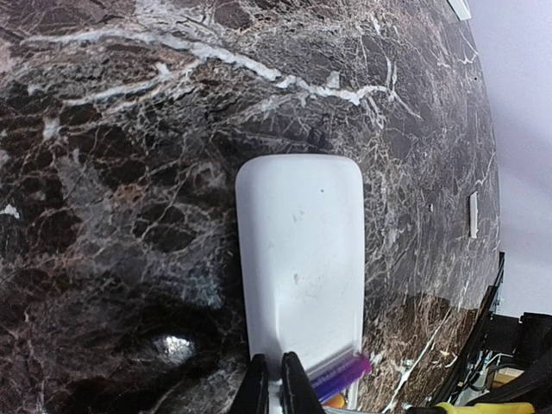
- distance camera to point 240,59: 4.0 inches
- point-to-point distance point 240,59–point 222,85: 0.6 inches
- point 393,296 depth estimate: 6.8 inches
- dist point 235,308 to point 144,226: 1.8 inches
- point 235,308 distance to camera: 4.1 inches
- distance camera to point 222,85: 3.8 inches
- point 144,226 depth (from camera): 3.3 inches
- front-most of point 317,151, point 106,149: point 106,149
